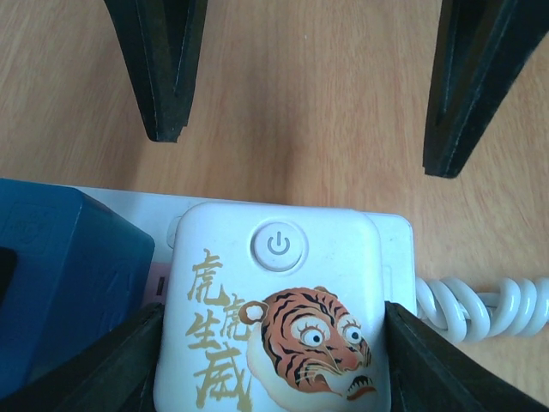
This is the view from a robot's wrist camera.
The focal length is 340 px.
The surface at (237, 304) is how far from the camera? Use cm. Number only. 8.3
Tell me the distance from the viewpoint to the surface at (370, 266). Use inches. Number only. 3.5
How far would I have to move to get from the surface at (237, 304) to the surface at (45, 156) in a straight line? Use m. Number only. 0.177
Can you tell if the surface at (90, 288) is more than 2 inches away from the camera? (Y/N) Y.
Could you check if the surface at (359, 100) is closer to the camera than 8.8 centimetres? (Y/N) N.
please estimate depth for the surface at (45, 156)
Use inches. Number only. 7.7
